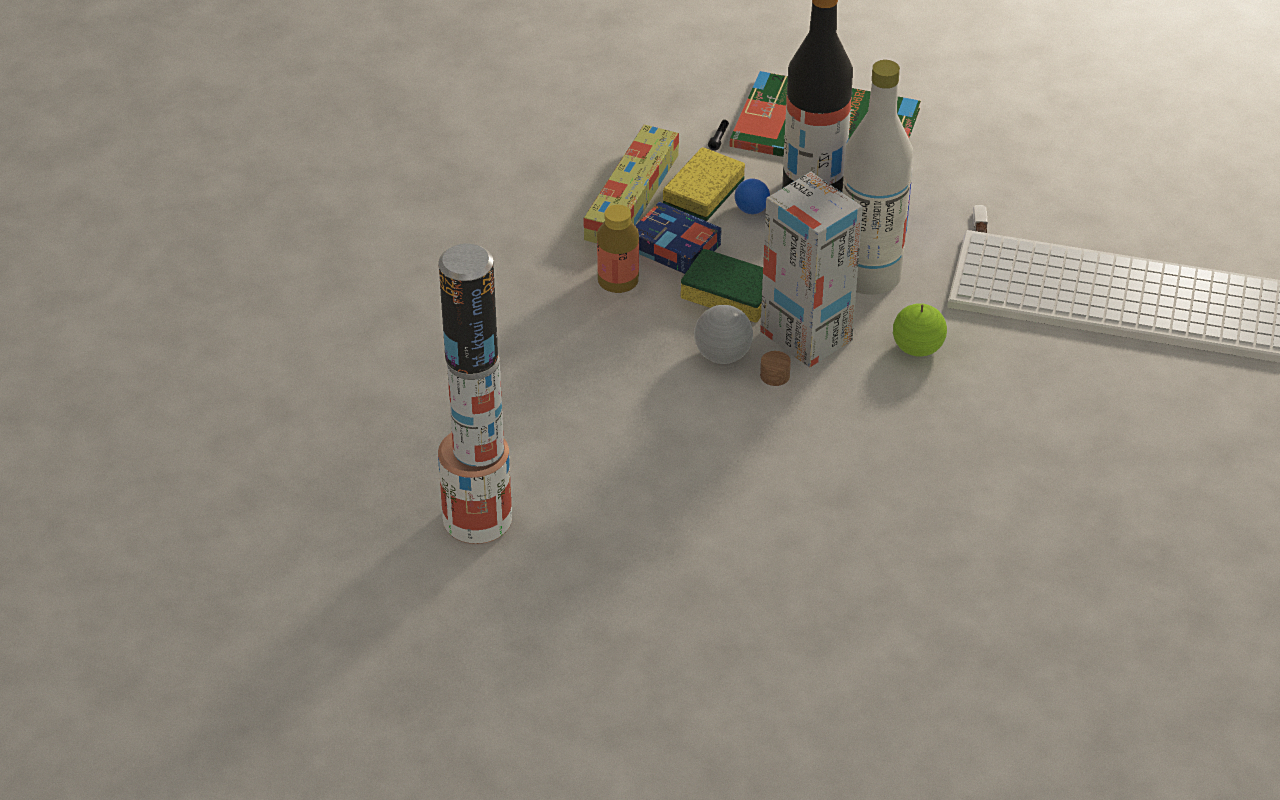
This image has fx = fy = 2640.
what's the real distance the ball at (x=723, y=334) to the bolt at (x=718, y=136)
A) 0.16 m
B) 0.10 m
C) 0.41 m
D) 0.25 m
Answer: C
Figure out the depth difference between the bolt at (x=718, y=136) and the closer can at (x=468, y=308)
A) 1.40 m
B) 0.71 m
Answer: B
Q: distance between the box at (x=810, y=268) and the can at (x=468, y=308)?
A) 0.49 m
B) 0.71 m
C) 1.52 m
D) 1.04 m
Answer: A
